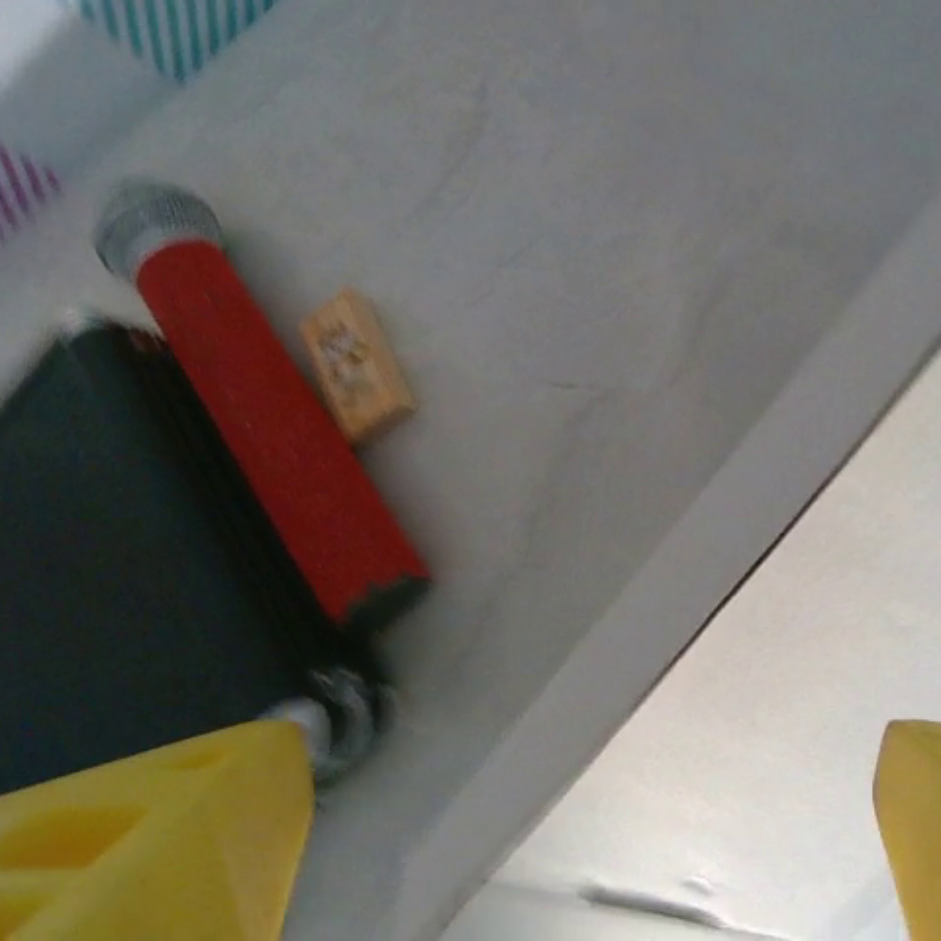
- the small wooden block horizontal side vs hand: left
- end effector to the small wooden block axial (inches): 8.5
